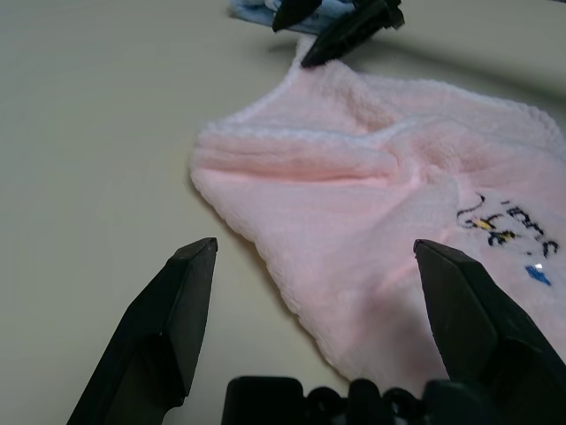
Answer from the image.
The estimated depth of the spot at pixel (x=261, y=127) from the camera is 19.4 cm.
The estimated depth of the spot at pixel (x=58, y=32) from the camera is 36.1 cm.
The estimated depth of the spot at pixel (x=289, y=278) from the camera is 15.5 cm.
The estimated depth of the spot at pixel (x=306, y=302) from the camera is 14.8 cm.
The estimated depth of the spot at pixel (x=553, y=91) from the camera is 33.9 cm.
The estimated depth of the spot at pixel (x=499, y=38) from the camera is 43.4 cm.
